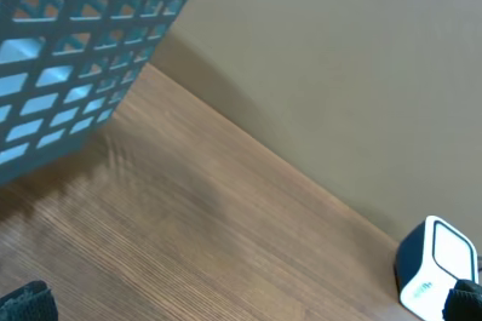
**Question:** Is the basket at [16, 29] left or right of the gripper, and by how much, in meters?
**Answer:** 0.10 to the left

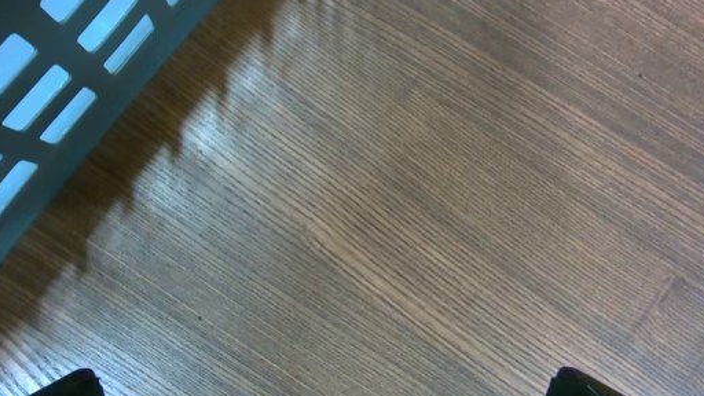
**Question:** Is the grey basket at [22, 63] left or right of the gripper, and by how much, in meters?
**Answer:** 0.10 to the left

